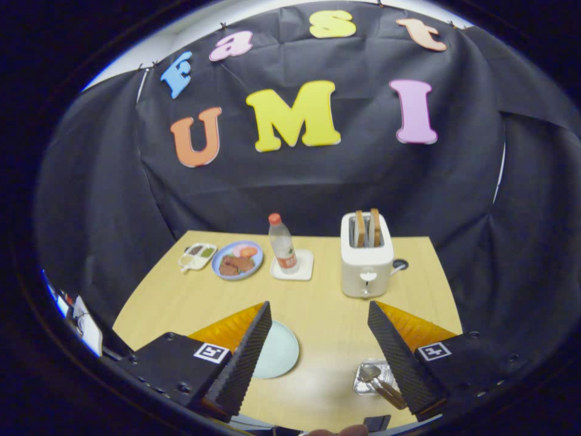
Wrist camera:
Find the distance between pixel <312, 93> and the camera.
Around 56.9 cm

I'd like to know the distance between pixel <239, 212> and pixel <395, 248>.
Around 70.5 cm

is there a white square coaster here
Reply YES or NO.
YES

